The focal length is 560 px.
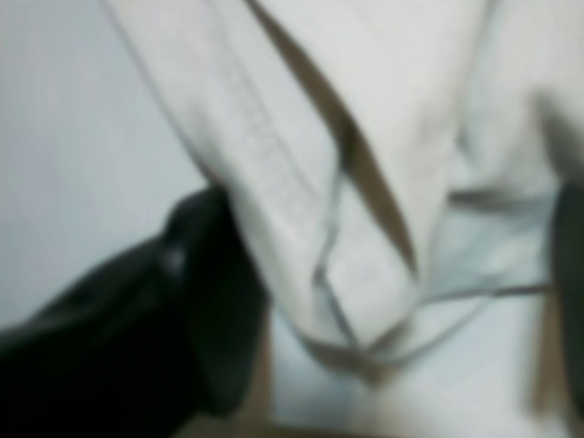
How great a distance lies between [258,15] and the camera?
0.342 ft

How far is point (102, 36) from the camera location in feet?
0.383

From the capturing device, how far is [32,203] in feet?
0.435

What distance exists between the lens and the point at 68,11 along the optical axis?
119 millimetres

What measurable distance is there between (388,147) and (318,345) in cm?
5.0

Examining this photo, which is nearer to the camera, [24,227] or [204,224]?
[204,224]

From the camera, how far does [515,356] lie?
0.379 feet

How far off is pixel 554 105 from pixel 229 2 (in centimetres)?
5.9

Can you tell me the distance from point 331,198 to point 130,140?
0.146 feet

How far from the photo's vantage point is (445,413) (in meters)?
0.123

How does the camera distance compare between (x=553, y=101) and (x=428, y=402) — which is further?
(x=428, y=402)

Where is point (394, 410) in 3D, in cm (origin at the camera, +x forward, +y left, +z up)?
(12.5, -2.3, -4.4)

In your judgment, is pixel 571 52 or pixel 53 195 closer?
pixel 571 52

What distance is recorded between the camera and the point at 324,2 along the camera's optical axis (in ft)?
0.325

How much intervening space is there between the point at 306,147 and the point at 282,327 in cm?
4.3

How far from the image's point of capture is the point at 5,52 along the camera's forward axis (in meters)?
0.124

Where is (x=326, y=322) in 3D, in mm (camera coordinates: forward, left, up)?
(110, -7, -20)

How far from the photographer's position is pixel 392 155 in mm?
98

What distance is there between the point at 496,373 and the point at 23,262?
106 millimetres

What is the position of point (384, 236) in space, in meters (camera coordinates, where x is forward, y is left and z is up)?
(0.103, -0.017, -0.003)

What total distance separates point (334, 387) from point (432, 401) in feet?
0.074
